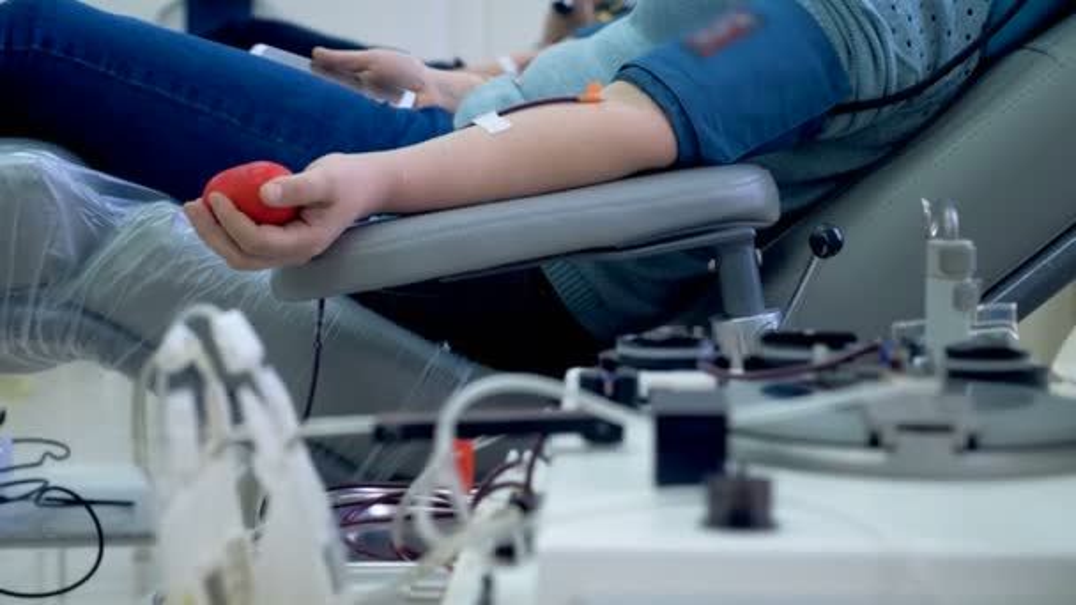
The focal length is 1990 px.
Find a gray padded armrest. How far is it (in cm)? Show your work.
Position in the image: (538, 230)
Edges: (273, 276), (776, 188)
Apparent size = sqrt((776 - 273)^2 + (276 - 188)^2) = 511 px
Physical size: about 40.3 cm
Depth = focal length * physical size / apparent size = 1990 * 40.3 / 511 = 156.9 cm
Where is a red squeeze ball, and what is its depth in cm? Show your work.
Position in the image: (250, 191)
Edges: (213, 177), (298, 209)
Apparent size = sqrt((298 - 213)^2 + (209 - 177)^2) = 91 px
Physical size: about 7.1 cm
Depth = focal length * physical size / apparent size = 1990 * 7.1 / 91 = 155.3 cm
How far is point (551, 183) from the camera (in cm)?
161.4
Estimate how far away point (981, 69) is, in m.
1.787
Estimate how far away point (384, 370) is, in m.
1.797
